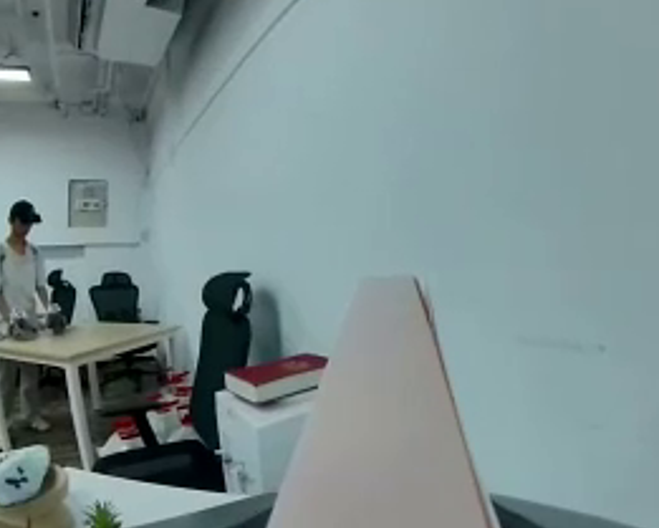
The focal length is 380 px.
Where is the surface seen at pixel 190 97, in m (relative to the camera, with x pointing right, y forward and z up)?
(-1.046, 2.758, 1.236)

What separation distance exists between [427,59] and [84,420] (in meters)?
2.381

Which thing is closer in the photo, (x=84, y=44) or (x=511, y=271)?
(x=511, y=271)

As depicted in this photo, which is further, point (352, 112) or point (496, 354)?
point (352, 112)

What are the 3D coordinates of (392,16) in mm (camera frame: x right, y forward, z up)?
(137, 865, 615)

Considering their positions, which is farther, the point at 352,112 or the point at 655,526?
the point at 352,112

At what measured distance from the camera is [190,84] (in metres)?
2.807

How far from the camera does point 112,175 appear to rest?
15.220ft

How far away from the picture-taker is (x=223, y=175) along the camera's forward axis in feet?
6.448

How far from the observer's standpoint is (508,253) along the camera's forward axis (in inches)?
23.89

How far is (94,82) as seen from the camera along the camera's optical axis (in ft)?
12.849

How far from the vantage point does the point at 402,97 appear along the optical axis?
2.743 feet

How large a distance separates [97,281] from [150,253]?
2.677 ft

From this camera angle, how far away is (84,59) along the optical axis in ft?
11.611

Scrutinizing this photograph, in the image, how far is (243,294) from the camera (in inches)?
56.90

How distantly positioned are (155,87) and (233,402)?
13.940 ft

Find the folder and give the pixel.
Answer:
[374, 524]

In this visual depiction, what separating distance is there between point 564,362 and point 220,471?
1109 mm
